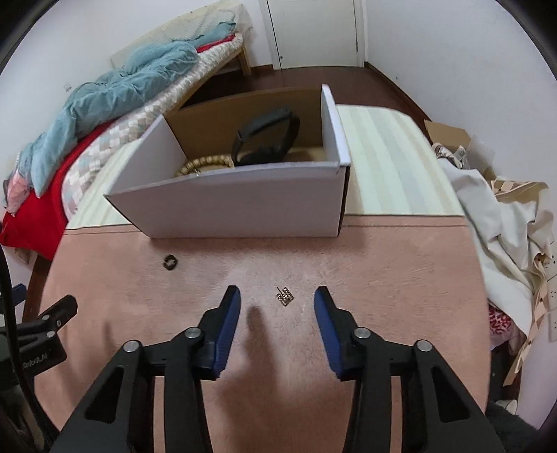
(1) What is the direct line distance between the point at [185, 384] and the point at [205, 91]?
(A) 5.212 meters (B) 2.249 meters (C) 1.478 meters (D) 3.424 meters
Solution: (B)
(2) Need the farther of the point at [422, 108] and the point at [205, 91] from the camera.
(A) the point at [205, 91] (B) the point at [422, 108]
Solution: (A)
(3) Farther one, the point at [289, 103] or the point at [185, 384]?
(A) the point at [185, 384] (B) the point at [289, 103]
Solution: (B)
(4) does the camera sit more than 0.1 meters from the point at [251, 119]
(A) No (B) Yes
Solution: (B)
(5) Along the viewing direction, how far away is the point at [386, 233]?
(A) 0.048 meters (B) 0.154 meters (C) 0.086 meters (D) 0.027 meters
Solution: (B)
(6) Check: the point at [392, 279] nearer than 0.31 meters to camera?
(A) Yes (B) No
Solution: (A)
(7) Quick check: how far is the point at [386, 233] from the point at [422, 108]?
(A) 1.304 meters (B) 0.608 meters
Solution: (A)
